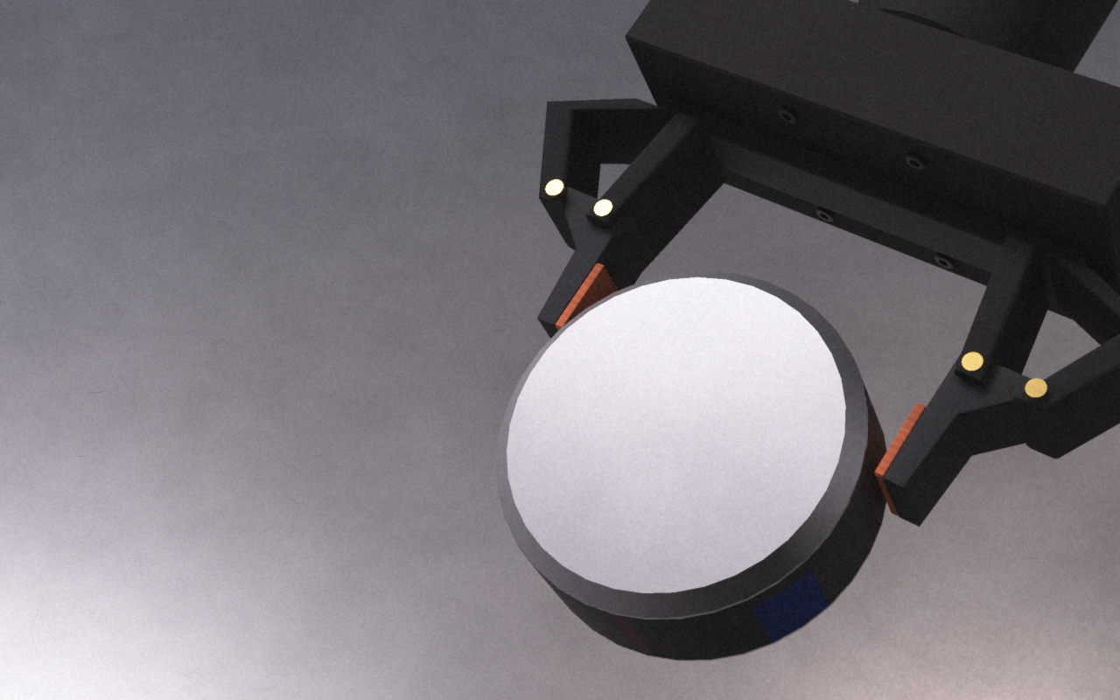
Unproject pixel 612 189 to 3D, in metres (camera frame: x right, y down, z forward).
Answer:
(0.013, -0.039, 0.462)

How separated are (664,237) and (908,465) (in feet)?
0.33

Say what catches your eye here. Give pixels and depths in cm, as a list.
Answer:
- can (694, 465): 41.4 cm

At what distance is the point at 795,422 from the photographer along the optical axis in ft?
1.35

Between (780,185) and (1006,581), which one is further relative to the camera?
(1006,581)

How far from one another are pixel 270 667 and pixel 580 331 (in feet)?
1.17

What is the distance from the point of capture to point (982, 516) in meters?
0.83

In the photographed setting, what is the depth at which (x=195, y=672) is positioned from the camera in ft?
2.45

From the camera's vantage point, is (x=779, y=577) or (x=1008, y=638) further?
(x=1008, y=638)

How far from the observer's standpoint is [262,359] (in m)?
0.87

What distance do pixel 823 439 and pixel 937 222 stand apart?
0.06m

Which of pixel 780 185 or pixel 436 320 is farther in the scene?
pixel 436 320

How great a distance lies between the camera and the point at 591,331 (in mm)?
439

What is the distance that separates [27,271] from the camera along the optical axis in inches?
35.63

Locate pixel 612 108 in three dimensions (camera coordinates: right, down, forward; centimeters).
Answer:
(1.3, -6.0, 47.5)

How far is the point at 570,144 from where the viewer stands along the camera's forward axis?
1.559 ft

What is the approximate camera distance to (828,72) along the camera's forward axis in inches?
17.26

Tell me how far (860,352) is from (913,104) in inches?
18.94
